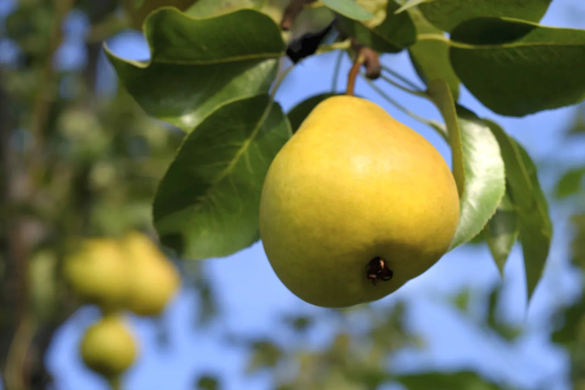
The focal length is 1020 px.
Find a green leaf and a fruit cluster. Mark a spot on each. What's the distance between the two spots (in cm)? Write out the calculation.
Green leaf: pixel (526, 205), depth ≈ 38.6 cm
Fruit cluster: pixel (118, 294), depth ≈ 97.3 cm
Difference in the image plane ≈ 27.0 cm
Depth difference = 97.3 - 38.6 = 58.7 cm
Total distance = √(difference in the image plane² + depth difference²) = √(27.0² + 58.7²) = 64.6 cm
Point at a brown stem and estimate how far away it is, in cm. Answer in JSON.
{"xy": [365, 61], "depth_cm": 38.2}
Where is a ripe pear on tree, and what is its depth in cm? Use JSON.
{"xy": [354, 206], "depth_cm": 32.9}
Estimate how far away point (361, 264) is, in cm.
33.9
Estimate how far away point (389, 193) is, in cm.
33.2
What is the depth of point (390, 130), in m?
0.350
